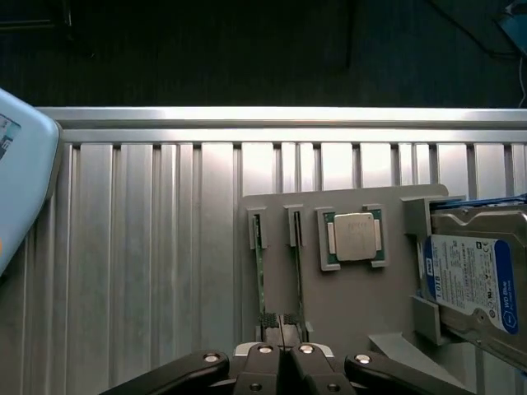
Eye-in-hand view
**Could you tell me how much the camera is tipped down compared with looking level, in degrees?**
84°.

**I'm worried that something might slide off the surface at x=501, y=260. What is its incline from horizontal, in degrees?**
90°.

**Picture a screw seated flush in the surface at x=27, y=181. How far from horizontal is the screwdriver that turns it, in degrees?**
87°.

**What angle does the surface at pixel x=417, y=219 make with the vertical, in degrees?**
1°.

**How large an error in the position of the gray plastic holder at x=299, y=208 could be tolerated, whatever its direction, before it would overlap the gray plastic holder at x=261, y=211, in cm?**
1.6 centimeters.

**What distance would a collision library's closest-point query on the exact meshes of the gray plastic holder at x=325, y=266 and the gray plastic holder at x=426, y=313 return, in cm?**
7.4 centimeters.

